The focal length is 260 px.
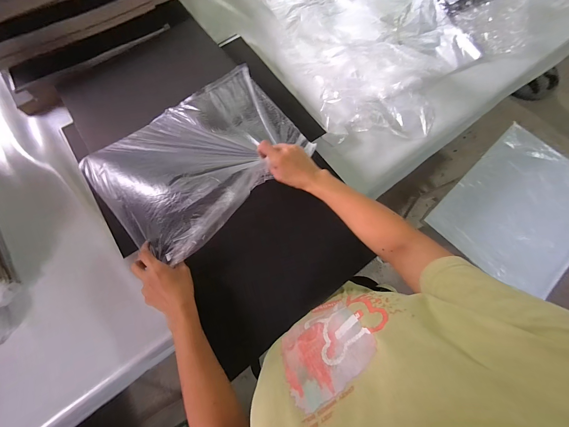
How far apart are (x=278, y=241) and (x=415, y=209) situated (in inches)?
44.47

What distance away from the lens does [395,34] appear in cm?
68.8

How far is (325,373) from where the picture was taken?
10.28 inches

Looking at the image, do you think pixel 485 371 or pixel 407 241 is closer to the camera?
pixel 485 371

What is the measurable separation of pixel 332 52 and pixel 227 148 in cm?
42.4

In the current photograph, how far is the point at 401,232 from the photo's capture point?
15.07 inches

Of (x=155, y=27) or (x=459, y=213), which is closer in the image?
(x=155, y=27)

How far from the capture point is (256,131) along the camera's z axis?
55.2 cm

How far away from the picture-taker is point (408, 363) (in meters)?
0.216

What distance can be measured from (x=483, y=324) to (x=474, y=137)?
1.653m

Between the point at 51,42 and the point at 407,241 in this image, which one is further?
the point at 51,42

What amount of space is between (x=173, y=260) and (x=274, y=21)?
0.708 m

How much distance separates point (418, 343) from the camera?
225 mm

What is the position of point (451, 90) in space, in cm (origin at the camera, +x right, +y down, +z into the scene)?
(43.1, -31.9, 68.2)

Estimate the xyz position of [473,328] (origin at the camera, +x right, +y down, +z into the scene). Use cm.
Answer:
(16.1, 9.9, 22.5)

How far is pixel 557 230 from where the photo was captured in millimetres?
777

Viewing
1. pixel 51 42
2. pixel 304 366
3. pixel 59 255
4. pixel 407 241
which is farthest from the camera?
pixel 51 42

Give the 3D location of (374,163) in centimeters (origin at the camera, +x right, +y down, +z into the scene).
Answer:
(21.0, -11.6, 61.7)

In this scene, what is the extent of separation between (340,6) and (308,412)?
3.005 feet

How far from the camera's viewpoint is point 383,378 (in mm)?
221

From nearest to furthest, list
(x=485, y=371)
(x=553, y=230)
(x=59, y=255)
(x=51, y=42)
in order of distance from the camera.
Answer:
(x=485, y=371) < (x=59, y=255) < (x=51, y=42) < (x=553, y=230)

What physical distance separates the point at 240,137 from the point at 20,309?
1.809 ft

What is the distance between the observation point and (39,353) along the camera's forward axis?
53.3 cm
